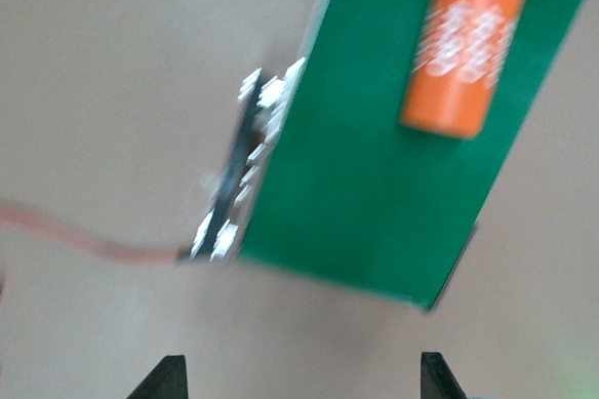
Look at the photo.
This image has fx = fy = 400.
Ignoring sideways offset, the orange cylinder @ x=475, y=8 is ahead of the fingertips along the gripper's axis by 64 mm.
The end effector points straight at the orange cylinder after shifting 88 mm right and 167 mm up.
